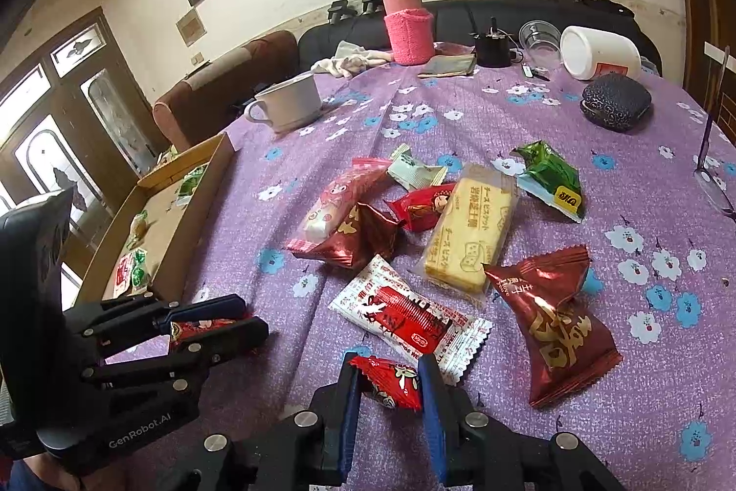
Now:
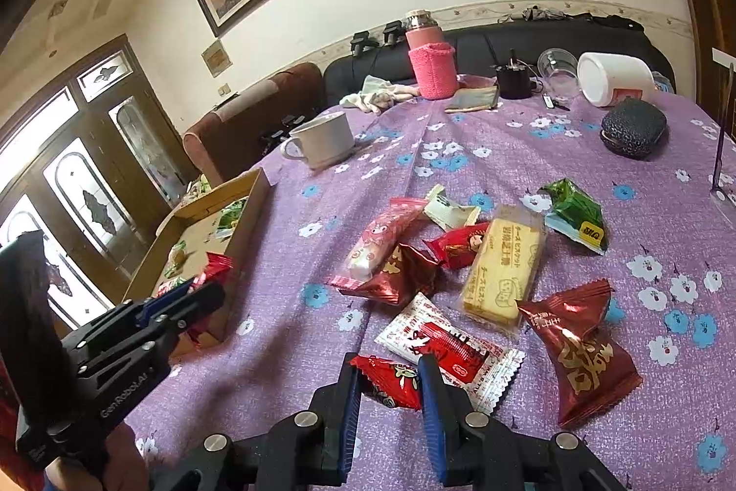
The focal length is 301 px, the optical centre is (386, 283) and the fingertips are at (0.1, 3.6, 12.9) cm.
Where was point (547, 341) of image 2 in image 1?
[517, 310]
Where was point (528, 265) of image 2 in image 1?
[498, 228]
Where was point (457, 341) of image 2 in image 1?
[416, 307]
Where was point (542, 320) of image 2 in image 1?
[511, 286]
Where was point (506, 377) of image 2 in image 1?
[471, 349]
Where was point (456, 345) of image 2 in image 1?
[415, 312]
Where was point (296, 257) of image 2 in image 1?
[254, 221]
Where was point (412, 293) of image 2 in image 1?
[370, 256]
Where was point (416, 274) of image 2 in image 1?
[375, 235]
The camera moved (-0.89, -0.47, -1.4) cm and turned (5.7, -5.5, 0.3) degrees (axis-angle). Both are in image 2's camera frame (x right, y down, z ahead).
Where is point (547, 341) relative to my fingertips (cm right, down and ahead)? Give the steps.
In image 1: (517, 310)
Lens distortion: too large to triangulate
Estimated depth ≈ 11.9 cm
Right of the camera ≈ 7.2 cm
Down from the camera ≈ 2.6 cm
From the fingertips = (right, down, depth) - fingertips = (7.2, 2.6, 11.9) - (0.1, 3.6, 12.9) = (7.1, -1.0, -1.0) cm
Is that point where the fingertips would close? no
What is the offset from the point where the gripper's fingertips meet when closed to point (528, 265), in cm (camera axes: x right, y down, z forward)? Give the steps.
In image 1: (498, 228)
Lens distortion: too large to triangulate
Estimated depth ≈ 16.6 cm
Right of the camera ≈ 8.5 cm
Down from the camera ≈ -1.1 cm
From the fingertips = (right, down, depth) - fingertips = (8.5, -1.1, 16.6) - (0.1, 3.6, 12.9) = (8.4, -4.7, 3.7) cm
Is that point where the fingertips would close? no
